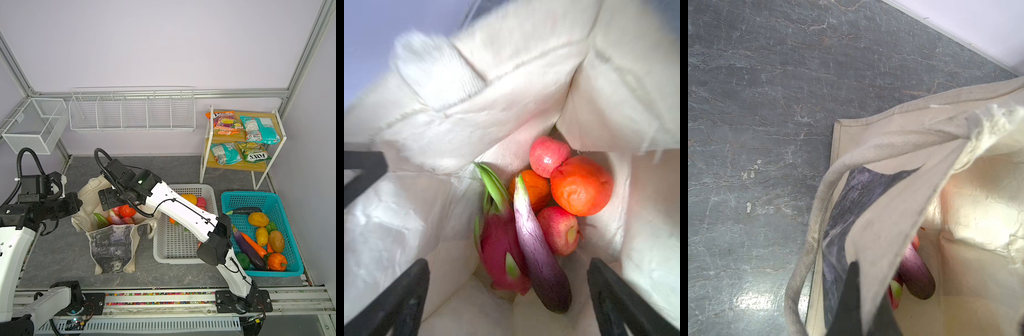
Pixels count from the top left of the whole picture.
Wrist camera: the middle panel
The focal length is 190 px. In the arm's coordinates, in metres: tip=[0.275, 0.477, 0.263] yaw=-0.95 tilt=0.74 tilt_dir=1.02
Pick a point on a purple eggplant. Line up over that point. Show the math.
Purple eggplant: at (539, 255)
Spot straight below the gripper: (548, 227)
Error right in the picture ≈ -0.011 m
Error up in the picture ≈ -0.030 m
Picture right, in the arm's axes = (cos(yaw), sin(yaw)) = (cos(-0.95), sin(-0.95)) = (0.582, -0.813)
Picture up, in the arm's axes = (-sin(yaw), cos(yaw)) = (0.813, 0.582)
Move = error right × picture right + error up × picture up = -0.011 × (0.582, -0.813) + (-0.030) × (0.813, 0.582) = (-0.031, -0.009) m
New position = tip + move = (0.275, 0.477) + (-0.031, -0.009) = (0.244, 0.468) m
Length of the move = √((-0.031)² + (-0.009)²) = 0.032 m
Lined up before the move (within 0.02 m)? 0.032 ≥ 0.02, so no
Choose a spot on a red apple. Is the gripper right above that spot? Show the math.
Red apple: at (548, 155)
Spot straight below the gripper: (548, 227)
Error right in the picture ≈ 0.005 m
Error up in the picture ≈ 0.090 m
Picture right, in the arm's axes = (cos(yaw), sin(yaw)) = (cos(-0.95), sin(-0.95)) = (0.582, -0.813)
Picture up, in the arm's axes = (-sin(yaw), cos(yaw)) = (0.813, 0.582)
Move = error right × picture right + error up × picture up = 0.005 × (0.582, -0.813) + 0.090 × (0.813, 0.582) = (0.076, 0.048) m
New position = tip + move = (0.275, 0.477) + (0.076, 0.048) = (0.351, 0.525) m
Length of the move = √(0.076² + 0.048²) = 0.090 m
Lined up (within 0.02 m)? 0.090 ≥ 0.02, so no
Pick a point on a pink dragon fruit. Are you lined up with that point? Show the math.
Pink dragon fruit: at (498, 241)
Spot straight below the gripper: (548, 227)
Error right in the picture ≈ -0.066 m
Error up in the picture ≈ -0.019 m
Picture right, in the arm's axes = (cos(yaw), sin(yaw)) = (cos(-0.95), sin(-0.95)) = (0.582, -0.813)
Picture up, in the arm's axes = (-sin(yaw), cos(yaw)) = (0.813, 0.582)
Move = error right × picture right + error up × picture up = -0.066 × (0.582, -0.813) + (-0.019) × (0.813, 0.582) = (-0.054, 0.043) m
New position = tip + move = (0.275, 0.477) + (-0.054, 0.043) = (0.221, 0.520) m
Length of the move = √((-0.054)² + 0.043²) = 0.069 m
Lined up (within 0.02 m)? 0.069 ≥ 0.02, so no
